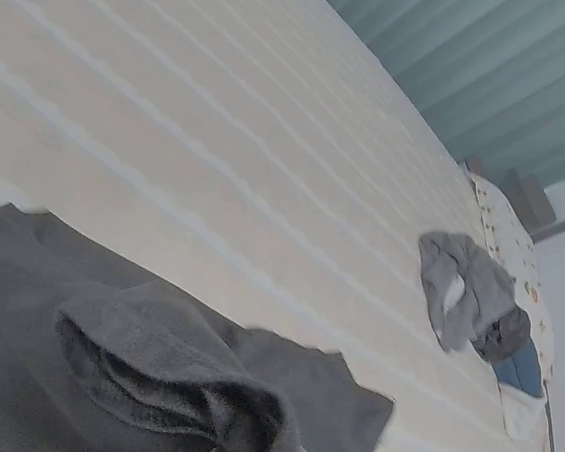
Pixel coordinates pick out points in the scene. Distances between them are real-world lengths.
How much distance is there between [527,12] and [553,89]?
352 mm

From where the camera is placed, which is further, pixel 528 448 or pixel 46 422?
pixel 528 448

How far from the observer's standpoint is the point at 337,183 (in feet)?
1.636

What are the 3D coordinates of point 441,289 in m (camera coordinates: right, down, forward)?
(0.257, 0.099, 0.552)

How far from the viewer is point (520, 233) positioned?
1.233 m

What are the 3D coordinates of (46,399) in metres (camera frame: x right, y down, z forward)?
(-0.117, 0.084, 0.143)

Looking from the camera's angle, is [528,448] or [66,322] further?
[528,448]

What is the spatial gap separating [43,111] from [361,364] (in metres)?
0.374

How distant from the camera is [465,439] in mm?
478

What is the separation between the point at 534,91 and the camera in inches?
53.05

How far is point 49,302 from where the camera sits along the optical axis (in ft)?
0.523

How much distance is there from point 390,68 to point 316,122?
3.733ft

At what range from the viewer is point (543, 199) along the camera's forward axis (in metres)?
1.527

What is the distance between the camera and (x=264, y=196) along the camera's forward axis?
0.366 m

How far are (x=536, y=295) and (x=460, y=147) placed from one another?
35.36 inches

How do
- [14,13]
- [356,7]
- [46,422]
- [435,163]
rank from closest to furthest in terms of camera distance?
[46,422] → [14,13] → [435,163] → [356,7]

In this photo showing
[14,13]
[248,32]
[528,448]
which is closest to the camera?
[14,13]

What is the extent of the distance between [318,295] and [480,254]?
42.5 cm

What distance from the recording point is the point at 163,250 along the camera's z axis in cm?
25.4

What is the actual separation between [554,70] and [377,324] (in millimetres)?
1534

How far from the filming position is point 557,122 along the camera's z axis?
139.7cm

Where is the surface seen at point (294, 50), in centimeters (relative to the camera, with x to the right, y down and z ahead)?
(2.5, -32.0, 62.7)

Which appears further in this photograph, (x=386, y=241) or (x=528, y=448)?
(x=528, y=448)
